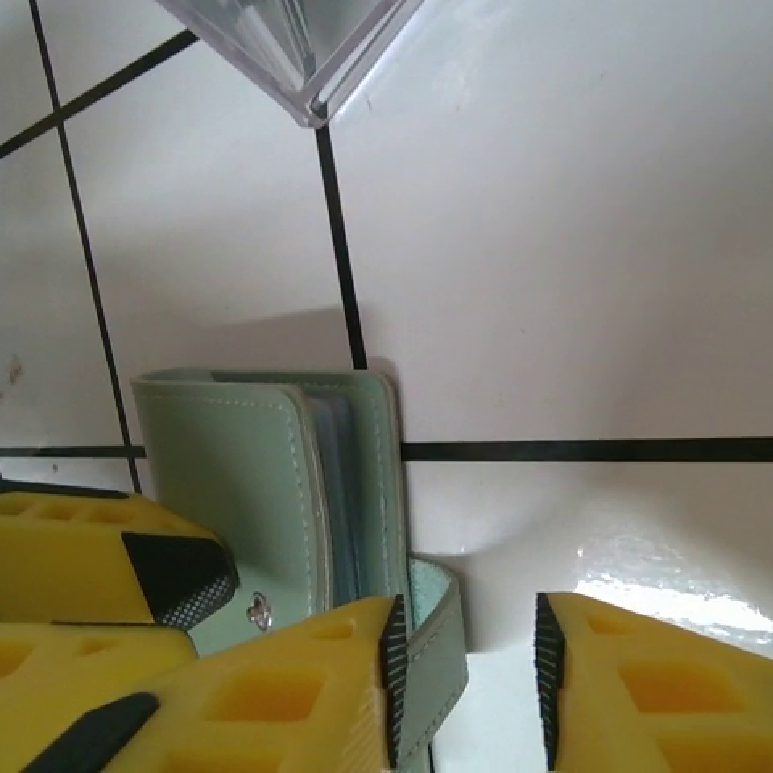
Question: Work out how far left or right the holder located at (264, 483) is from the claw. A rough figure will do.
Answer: left: 4 centimetres

